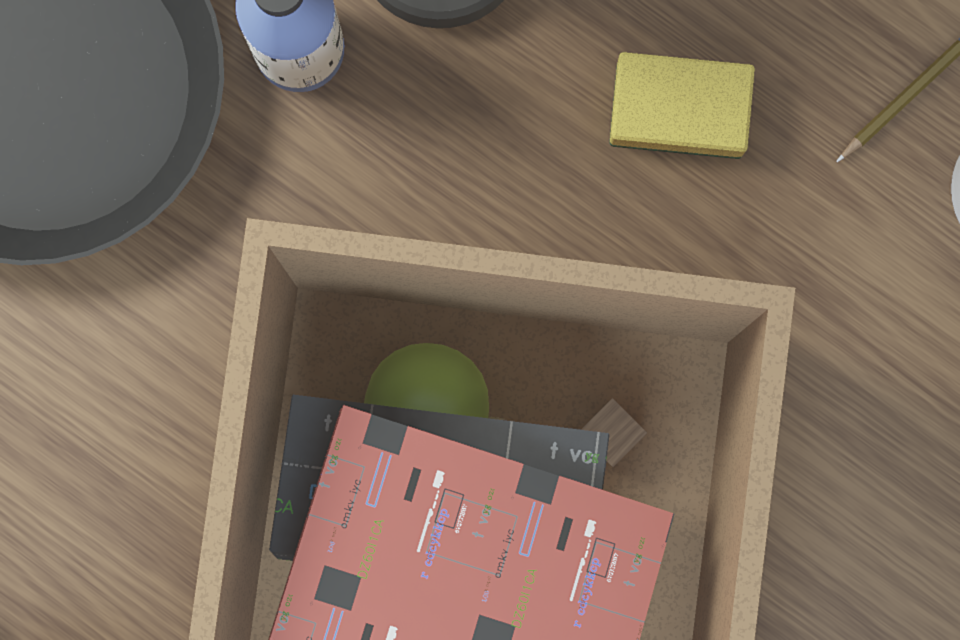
> Estimate how far the block at x=618, y=430 lies from point x=571, y=452 in the physical scene. A rough figure will do.
The actual distance between point x=571, y=452 and the block at x=618, y=430 is close to 0.1 m.
> Estimate how far point x=71, y=146 lies from the sponge at x=681, y=105 in the physical scene. A rough figure will do.
The actual distance between the sponge at x=681, y=105 and point x=71, y=146 is close to 0.4 m.
> Estimate how far point x=186, y=232 lies from point x=916, y=154 in the physical scene. A rough figure will do.
The actual distance between point x=916, y=154 and point x=186, y=232 is close to 0.5 m.
> Estimate how far point x=650, y=315 lies from point x=12, y=103 in the physical scene. A rough figure will do.
The actual distance between point x=12, y=103 and point x=650, y=315 is close to 0.4 m.
